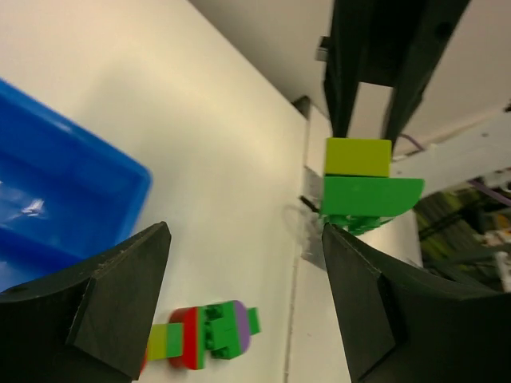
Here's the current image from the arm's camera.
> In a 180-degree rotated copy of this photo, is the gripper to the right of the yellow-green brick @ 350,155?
Yes.
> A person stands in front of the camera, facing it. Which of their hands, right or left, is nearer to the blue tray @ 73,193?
Right.
